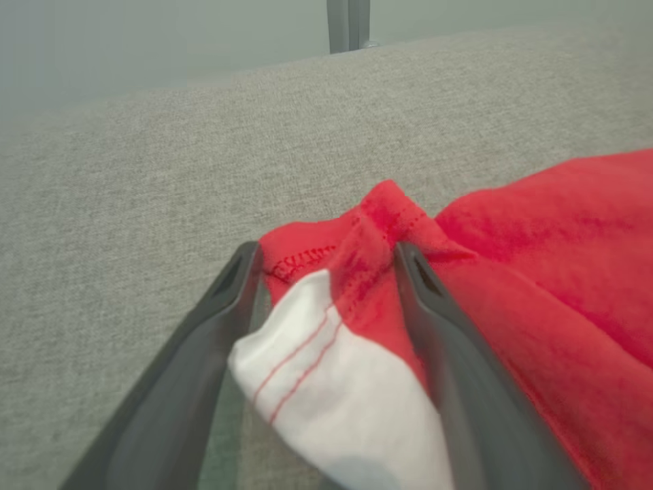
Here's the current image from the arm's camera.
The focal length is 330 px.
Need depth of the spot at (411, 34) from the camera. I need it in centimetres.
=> 52.1 cm
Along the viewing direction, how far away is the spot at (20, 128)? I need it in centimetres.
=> 17.1 cm
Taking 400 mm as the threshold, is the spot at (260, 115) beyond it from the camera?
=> nope
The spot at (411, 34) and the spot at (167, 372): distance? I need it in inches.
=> 23.8 in
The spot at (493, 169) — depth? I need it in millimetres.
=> 125 mm
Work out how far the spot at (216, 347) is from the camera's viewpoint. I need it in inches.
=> 3.0 in
